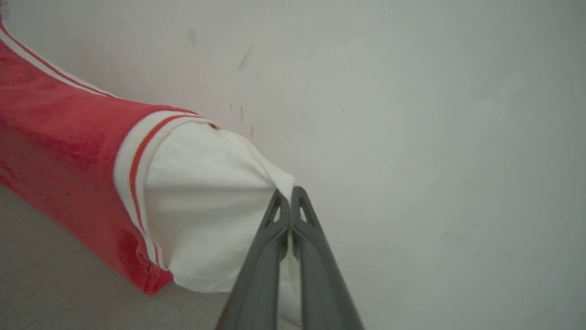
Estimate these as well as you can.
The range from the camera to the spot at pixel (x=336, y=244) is 0.291 meters.
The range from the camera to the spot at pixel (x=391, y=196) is 0.244 meters.
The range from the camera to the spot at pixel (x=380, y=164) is 0.232 meters.
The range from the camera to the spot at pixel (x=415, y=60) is 0.185 meters.
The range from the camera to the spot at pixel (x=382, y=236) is 0.269 meters.
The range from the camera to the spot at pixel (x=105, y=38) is 0.242 meters.
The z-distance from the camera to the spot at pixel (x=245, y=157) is 0.113 meters.
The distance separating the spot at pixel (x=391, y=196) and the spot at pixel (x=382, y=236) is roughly 0.057 meters.
